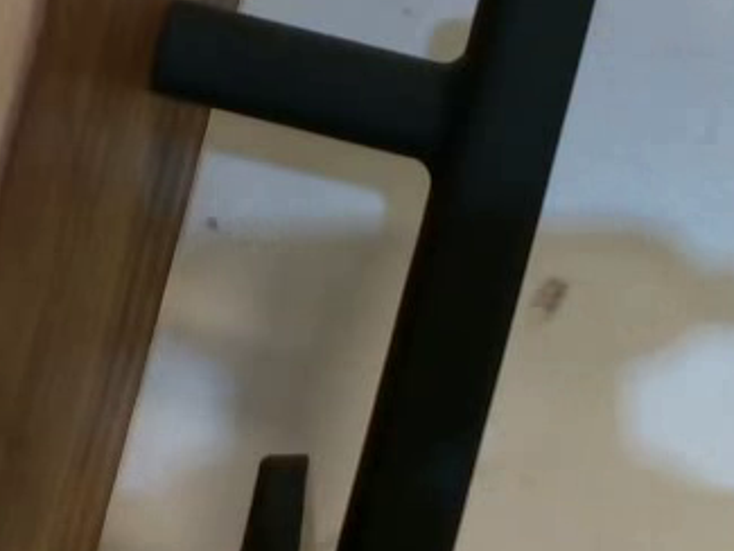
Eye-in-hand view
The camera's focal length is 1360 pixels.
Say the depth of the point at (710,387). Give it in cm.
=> 24.5
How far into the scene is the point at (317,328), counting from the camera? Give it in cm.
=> 24.9
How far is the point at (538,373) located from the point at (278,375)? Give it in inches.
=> 1.9
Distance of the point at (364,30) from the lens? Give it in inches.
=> 9.8
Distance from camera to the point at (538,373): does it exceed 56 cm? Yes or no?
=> No
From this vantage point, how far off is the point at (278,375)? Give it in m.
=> 0.249
